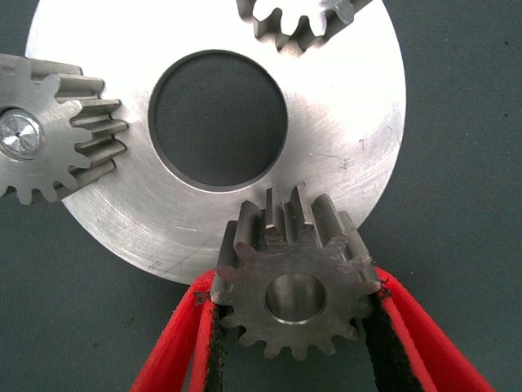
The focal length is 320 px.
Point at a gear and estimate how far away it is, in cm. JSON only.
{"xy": [59, 146], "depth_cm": 9.2}
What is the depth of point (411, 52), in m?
0.118
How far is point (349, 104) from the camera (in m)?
0.116
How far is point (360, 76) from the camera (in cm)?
11.3
